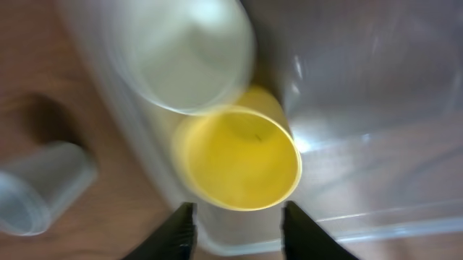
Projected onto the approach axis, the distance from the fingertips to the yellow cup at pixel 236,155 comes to ten centimetres.
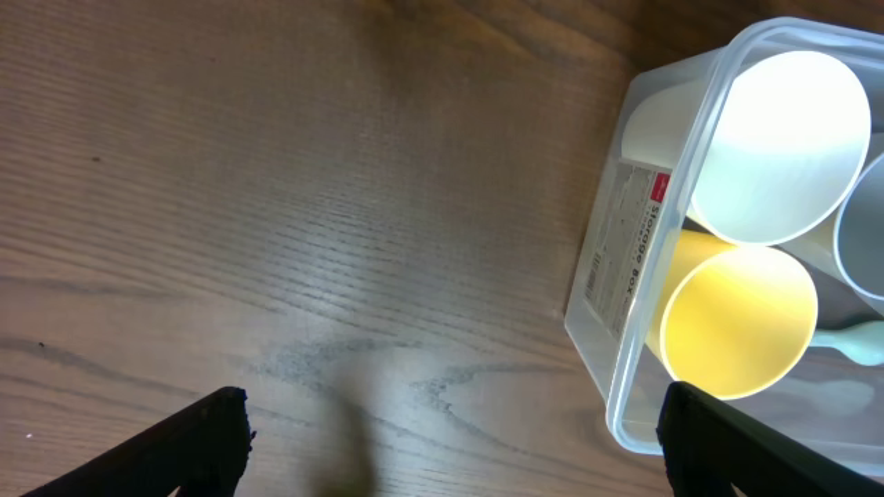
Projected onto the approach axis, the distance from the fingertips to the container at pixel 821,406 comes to eighteen centimetres.
